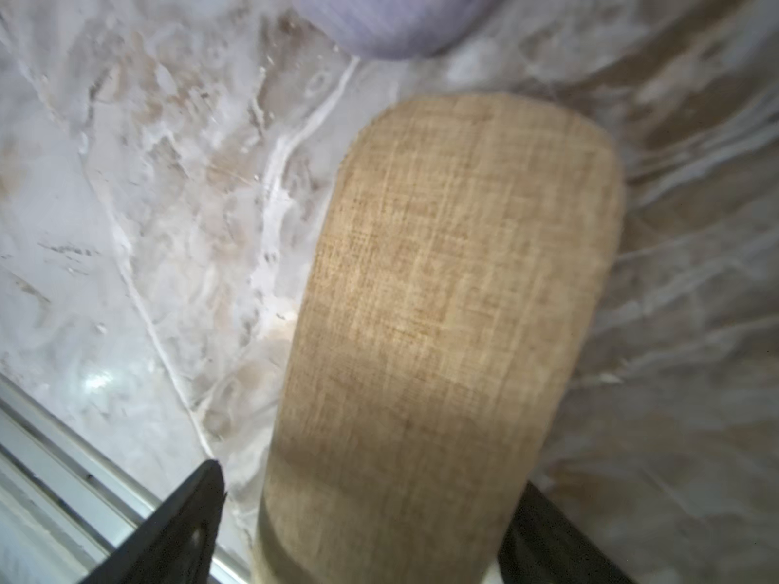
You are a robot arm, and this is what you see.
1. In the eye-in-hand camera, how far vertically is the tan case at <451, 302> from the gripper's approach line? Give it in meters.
Up: 0.056 m.
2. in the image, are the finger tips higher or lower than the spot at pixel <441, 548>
Higher.
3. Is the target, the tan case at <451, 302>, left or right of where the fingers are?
Right.
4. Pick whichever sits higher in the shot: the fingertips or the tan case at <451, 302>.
The tan case at <451, 302>.
